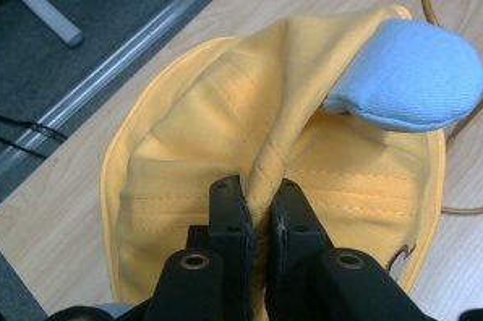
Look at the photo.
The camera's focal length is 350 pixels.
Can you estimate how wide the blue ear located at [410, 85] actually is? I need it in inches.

1.4

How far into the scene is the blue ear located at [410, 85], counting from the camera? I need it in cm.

9.3

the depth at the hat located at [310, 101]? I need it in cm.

10.3

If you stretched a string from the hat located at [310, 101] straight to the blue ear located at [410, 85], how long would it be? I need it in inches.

1.0

